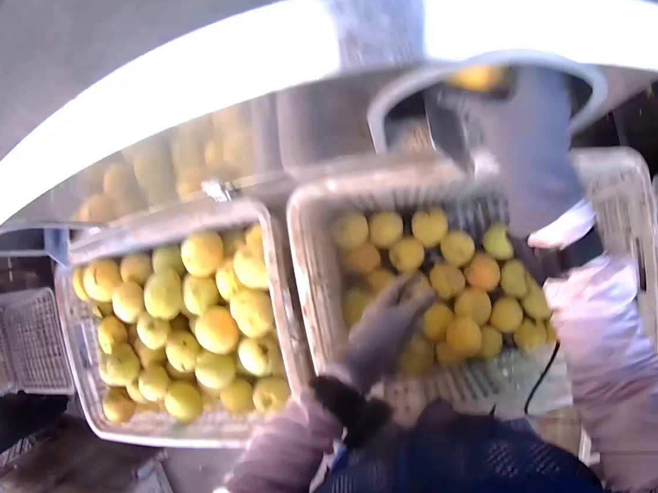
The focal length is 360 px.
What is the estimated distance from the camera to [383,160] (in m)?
0.449

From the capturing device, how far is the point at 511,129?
24.9 centimetres

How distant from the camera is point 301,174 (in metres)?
0.477

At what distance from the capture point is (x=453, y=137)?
36.0 cm

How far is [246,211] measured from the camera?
0.499 metres

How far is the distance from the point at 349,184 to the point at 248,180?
0.133 metres

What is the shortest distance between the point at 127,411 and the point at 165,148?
0.507 metres

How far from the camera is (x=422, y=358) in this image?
63.1 centimetres

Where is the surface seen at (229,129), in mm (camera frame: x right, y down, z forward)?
(-167, -183, 545)

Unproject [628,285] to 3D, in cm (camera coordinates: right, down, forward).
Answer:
(25.0, 3.0, 22.8)

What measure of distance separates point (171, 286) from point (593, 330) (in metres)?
0.578

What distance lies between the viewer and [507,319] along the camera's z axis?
62.8 cm

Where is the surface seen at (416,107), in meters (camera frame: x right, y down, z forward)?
(0.088, -0.154, 0.368)

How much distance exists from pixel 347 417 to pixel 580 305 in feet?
0.912

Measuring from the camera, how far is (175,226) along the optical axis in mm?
532

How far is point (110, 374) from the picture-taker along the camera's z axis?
56.8 centimetres
